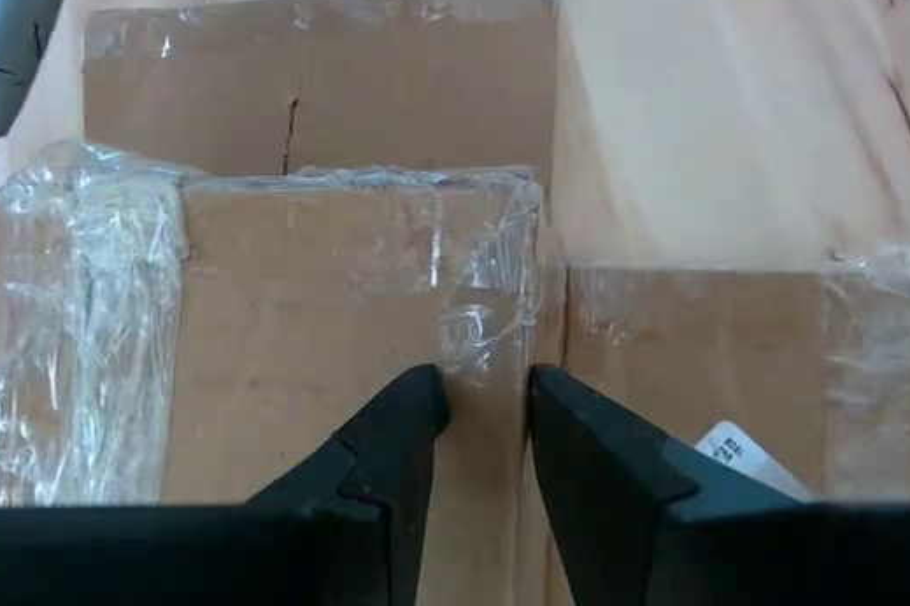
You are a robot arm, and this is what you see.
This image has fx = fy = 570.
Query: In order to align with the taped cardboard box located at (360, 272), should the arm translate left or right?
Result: Easy: left.
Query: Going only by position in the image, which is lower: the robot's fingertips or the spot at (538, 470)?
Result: In the image, the spot at (538, 470) appears lower than the robot's fingertips.
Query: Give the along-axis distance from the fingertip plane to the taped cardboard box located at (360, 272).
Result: 0.5 inches ahead.
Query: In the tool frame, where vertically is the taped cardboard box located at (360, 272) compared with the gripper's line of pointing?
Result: Move 0.8 inches up.
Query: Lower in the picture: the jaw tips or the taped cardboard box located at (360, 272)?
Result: In the picture, the jaw tips appear lower than the taped cardboard box located at (360, 272).
